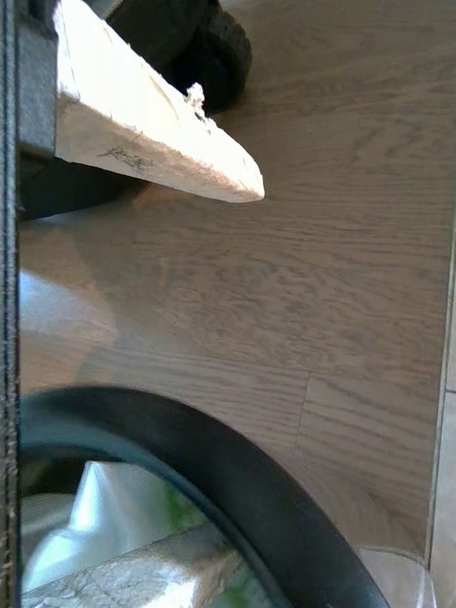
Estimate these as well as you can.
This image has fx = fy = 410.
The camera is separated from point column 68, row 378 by 57.8 cm.
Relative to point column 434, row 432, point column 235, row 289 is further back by 15.1 cm.
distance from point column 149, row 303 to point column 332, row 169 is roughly 31.9 cm
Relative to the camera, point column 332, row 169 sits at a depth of 58.0 cm.
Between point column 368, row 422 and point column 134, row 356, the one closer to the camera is point column 368, row 422.
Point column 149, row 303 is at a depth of 58.9 cm.
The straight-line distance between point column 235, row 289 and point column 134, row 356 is 16.6 cm.
